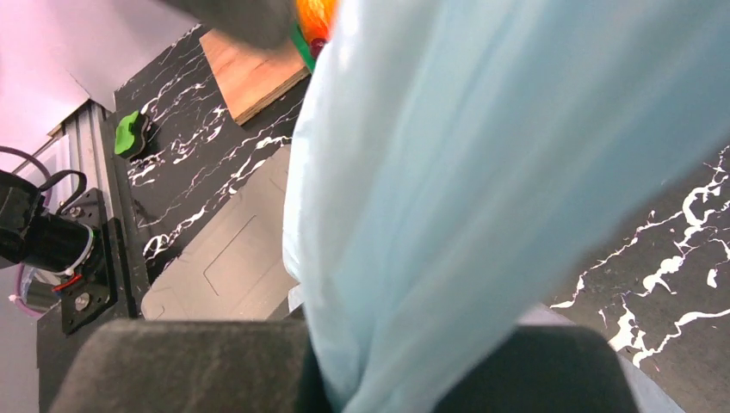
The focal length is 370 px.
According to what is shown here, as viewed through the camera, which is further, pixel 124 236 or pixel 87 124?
pixel 87 124

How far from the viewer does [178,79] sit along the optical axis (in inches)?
22.13

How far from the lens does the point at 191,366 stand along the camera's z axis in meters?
0.032

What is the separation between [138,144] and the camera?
0.503m

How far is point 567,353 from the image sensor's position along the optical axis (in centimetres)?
3.2

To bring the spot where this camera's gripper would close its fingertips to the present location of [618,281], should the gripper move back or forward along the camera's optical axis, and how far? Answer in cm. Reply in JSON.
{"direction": "forward", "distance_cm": 8.5}

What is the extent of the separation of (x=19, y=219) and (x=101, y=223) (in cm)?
10.0

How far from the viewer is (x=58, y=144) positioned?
626 millimetres

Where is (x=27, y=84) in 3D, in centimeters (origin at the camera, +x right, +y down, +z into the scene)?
(-52.8, -19.6, 57.6)

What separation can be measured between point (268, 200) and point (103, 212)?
1.028 ft

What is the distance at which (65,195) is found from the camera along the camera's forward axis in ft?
1.729

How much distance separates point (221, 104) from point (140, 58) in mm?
262

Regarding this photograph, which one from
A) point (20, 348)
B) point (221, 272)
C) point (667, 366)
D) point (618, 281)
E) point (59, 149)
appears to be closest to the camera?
point (667, 366)

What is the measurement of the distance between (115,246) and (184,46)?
0.345 metres

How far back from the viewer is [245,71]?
1.565 feet

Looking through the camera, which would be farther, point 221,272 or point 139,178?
point 139,178

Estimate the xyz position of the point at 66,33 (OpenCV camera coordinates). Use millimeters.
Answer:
(-449, -266, 555)

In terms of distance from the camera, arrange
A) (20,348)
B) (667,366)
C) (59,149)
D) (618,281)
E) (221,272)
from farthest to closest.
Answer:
(59,149), (20,348), (221,272), (618,281), (667,366)

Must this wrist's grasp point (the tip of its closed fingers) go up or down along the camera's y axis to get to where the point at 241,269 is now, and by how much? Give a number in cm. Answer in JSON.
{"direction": "down", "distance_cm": 2.8}

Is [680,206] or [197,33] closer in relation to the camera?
[680,206]

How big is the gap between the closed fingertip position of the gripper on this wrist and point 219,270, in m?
0.195

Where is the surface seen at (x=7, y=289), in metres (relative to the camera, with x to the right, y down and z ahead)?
(-0.478, 0.106, 0.493)

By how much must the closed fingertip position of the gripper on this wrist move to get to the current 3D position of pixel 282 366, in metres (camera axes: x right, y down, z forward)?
(-0.005, -0.006, -0.117)

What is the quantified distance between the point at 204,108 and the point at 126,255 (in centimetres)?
21.0

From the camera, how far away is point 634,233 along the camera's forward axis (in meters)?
0.242

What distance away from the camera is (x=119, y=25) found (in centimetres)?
57.8

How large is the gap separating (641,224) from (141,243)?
482 millimetres
